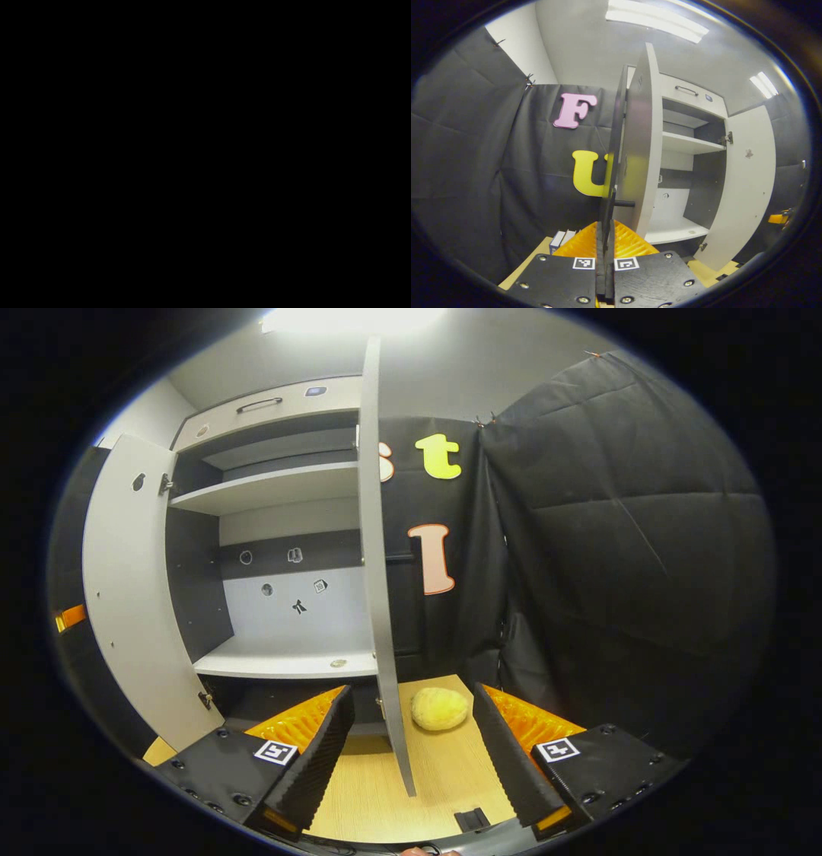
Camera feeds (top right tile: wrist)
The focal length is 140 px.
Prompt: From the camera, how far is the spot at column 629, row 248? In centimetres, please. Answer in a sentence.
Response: The spot at column 629, row 248 lies at roughly 8.2 cm from the camera.

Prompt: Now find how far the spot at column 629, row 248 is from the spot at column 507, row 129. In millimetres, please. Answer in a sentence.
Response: In the real scene, the spot at column 507, row 129 and the spot at column 629, row 248 are separated by 949 mm, point to point.

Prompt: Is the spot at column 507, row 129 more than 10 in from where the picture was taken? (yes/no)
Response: yes

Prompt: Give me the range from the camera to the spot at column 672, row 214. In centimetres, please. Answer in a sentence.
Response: The depth of the spot at column 672, row 214 is 49.9 cm.

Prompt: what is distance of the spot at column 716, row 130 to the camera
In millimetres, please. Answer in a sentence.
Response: The spot at column 716, row 130 sits 385 mm from the camera.

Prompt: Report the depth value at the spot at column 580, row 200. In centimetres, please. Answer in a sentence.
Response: In camera coordinates, the spot at column 580, row 200 has a depth of 65.4 cm.

